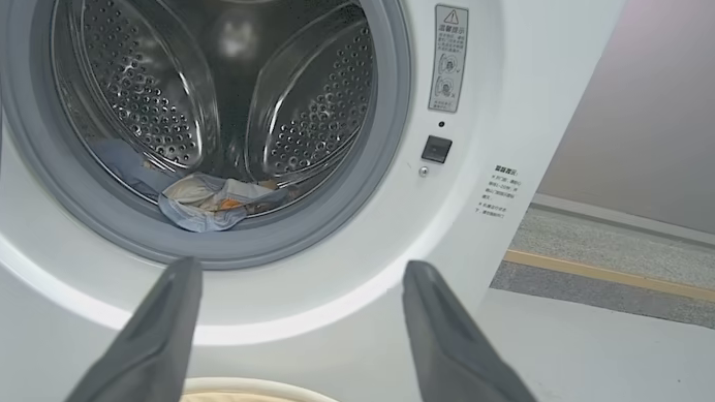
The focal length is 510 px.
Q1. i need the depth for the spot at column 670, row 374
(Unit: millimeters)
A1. 1138

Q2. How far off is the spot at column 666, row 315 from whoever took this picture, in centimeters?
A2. 137.7

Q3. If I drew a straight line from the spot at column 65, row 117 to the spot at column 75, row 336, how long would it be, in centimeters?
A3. 21.3

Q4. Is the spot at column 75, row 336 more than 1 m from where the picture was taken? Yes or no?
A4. no

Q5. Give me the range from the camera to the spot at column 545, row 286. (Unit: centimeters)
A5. 131.5

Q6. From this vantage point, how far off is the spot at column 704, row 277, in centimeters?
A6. 144.8

